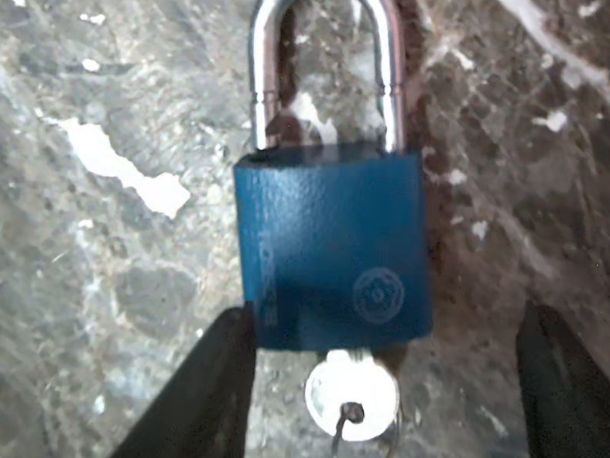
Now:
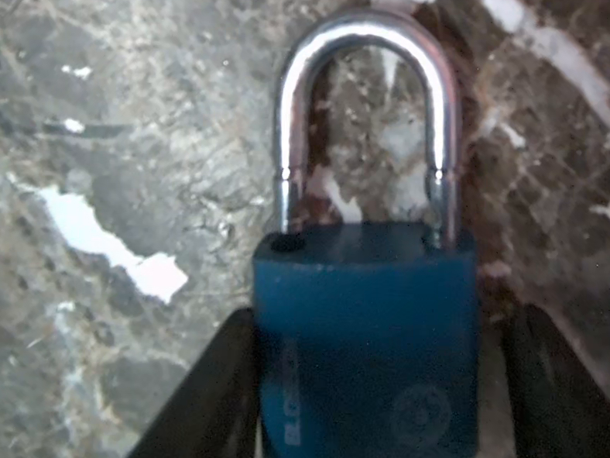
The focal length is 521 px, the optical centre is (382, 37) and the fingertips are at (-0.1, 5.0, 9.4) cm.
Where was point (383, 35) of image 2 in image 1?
out of view
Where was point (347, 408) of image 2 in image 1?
[315, 291]
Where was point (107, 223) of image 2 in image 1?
[120, 149]
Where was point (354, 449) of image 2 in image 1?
[323, 327]
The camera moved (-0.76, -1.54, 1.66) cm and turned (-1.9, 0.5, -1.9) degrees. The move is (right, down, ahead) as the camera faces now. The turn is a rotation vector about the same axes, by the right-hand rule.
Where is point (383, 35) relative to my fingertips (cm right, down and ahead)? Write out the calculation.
Match in image 1: out of view, so can't triangulate
Depth by eye ≈ 8.7 cm
Right of the camera = (x − centre x) × depth ÷ focal length = (383 − 382) × 8.7 ÷ 521 = 0.0 cm
Down from the camera = (y − centre y) × depth ÷ focal length = (35 − 37) × 8.7 ÷ 521 = 0.0 cm
From the fingertips = (right, down, depth) − fingertips = (0.0, 0.0, 8.7) − (-0.1, 5.0, 9.4) = (0.1, -5.0, -0.7) cm
Would the fingertips close on that exact spot? no
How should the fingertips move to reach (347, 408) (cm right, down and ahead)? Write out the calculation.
Match in image 1: (315, 291)
Lens distortion: small
Without the rotation = (315, 291) rotated by (1.9, -0.5, 1.9) degrees = (303, 268)
Disparity in y = 268 − 408 = -140 px
Pixels from centre = 268 − 37 = 231 px
Depth = (focal length × move down − pixels from centre × move ahead) ÷ disparity = (521 × (-1.54) − 231 × 1.66) ÷ (-140) = (-802.34 − 383.46) ÷ (-140) = -1185.8 ÷ (-140) = 8.5 cm
Right of the camera ≈ -0.6 cm
Down from the camera ≈ 5.6 cm
From the fingertips = (right, down, depth) − fingertips = (-0.6, 5.6, 8.5) − (-0.1, 5.0, 9.4) = (-0.5, 0.6, -0.9) cm
Would the fingertips close on that exact spot? yes
